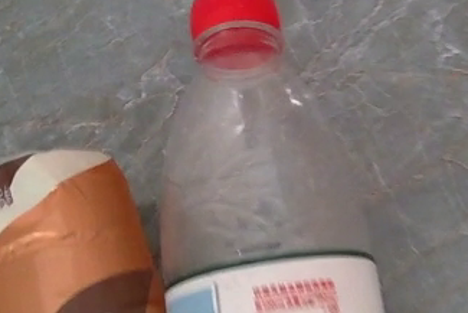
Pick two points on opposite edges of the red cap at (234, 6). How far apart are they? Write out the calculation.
Physical span ≈ 2.8 cm
Opposite edges: (192, 12), (273, 1)
Span in pixels = √((273 − 192)² + (12 − 1)²) = 82 px
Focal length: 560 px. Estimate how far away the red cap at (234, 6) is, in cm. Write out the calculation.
Distance = focal length × physical span / span in pixels = 560 × 2.8 / 82 = 19.1 cm
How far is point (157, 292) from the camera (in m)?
0.18
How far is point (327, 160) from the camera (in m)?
0.17
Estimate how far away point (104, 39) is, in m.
0.25
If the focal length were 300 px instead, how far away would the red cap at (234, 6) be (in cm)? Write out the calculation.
Distance = focal length × physical span / span in pixels = 300 × 2.8 / 82 = 10.2 cm
